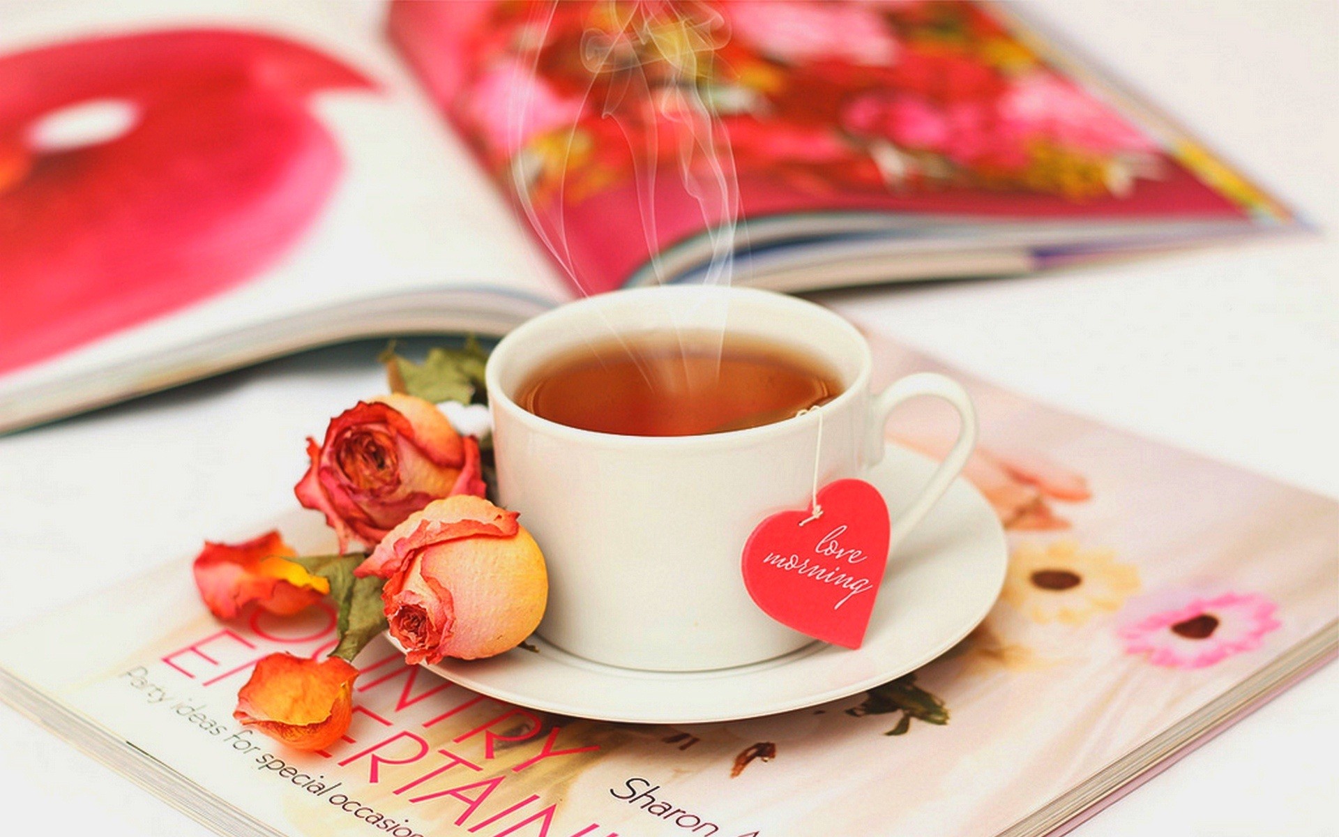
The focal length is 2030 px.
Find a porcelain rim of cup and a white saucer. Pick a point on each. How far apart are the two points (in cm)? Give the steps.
Porcelain rim of cup: pixel (676, 441), depth ≈ 42.0 cm
White saucer: pixel (810, 674), depth ≈ 43.5 cm
Offset in the image plane ≈ 5.8 cm
Depth offset = 43.5 − 42.0 = 1.5 cm
Total distance = √(offset in the image plane² + depth offset²) = √(5.8² + 1.5²) = 6.0 cm
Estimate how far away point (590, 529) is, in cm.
43.6
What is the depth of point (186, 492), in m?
0.58
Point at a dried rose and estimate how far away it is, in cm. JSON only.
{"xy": [386, 466], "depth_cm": 45.9}
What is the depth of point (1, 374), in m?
0.61
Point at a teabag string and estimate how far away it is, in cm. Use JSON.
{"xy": [817, 455], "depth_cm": 43.6}
